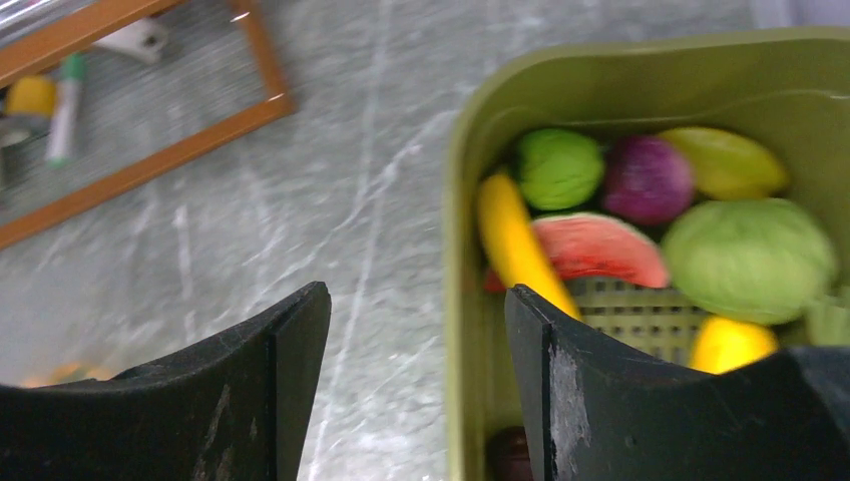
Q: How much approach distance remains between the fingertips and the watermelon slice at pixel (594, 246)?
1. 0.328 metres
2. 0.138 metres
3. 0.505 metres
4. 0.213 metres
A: 2
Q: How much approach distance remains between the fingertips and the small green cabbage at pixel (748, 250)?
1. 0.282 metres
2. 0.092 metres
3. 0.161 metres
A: 2
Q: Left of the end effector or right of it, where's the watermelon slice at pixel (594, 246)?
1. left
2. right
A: 2
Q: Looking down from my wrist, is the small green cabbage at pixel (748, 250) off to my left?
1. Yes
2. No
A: 2
